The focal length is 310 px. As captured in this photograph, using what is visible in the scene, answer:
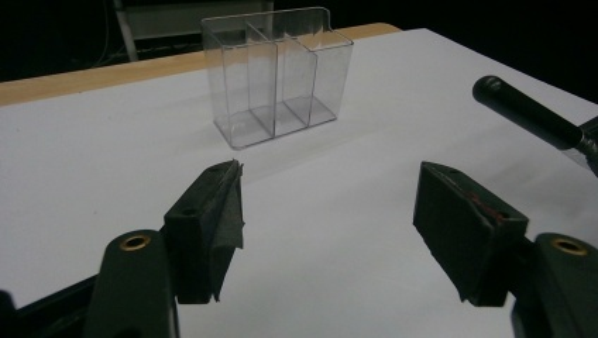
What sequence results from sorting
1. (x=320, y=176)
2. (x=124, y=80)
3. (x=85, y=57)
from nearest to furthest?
(x=320, y=176) < (x=124, y=80) < (x=85, y=57)

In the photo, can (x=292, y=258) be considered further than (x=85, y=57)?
No

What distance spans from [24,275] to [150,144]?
13.7 cm

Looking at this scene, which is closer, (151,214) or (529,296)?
(529,296)

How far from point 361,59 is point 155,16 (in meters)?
1.347

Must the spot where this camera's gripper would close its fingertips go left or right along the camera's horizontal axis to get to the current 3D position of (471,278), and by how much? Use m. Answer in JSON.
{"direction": "right", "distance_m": 0.032}

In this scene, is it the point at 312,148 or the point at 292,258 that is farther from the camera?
the point at 312,148

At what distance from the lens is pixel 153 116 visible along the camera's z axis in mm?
320

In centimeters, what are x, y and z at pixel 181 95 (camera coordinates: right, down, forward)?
(-13.7, -8.6, 35.4)

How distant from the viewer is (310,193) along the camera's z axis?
0.262m

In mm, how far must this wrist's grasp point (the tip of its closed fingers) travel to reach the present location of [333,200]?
147

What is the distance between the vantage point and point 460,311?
0.199 metres

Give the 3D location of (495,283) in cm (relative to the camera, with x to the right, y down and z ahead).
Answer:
(4.6, 2.7, 7.0)

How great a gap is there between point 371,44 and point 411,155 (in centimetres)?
28.8

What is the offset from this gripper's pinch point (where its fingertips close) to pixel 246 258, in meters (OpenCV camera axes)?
(-0.047, 0.055, 0.100)

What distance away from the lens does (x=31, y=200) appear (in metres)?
0.230

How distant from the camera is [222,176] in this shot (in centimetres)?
8.8

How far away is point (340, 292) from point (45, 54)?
159.0cm

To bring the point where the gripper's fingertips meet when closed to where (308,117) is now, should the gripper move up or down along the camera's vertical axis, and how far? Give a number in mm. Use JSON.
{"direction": "up", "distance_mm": 61}

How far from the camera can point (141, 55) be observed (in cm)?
180.7

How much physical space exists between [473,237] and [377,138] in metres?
0.262

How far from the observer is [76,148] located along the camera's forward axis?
27.5 cm

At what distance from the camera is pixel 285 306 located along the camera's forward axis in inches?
7.56

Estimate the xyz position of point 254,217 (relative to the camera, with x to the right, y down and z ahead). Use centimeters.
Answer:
(-3.5, 3.8, 23.9)

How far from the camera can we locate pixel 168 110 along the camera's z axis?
0.331 metres

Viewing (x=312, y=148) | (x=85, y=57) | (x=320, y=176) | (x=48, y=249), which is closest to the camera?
(x=48, y=249)

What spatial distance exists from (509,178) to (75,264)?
0.372 meters
